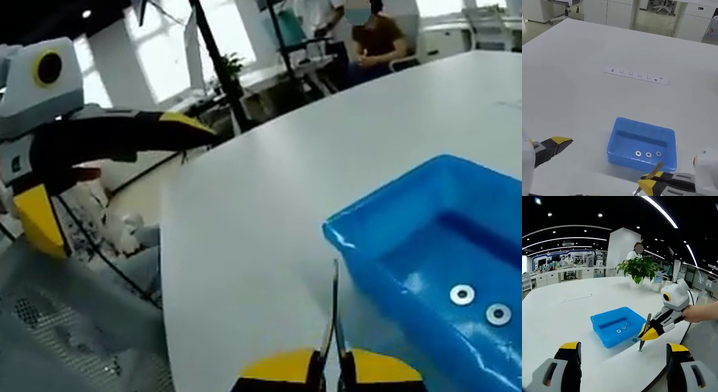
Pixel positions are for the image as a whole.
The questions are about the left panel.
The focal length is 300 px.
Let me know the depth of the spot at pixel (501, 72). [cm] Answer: 49.8 cm
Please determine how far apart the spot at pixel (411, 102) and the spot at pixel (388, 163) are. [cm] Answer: 25.3 cm
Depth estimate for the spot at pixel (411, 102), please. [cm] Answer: 49.9 cm
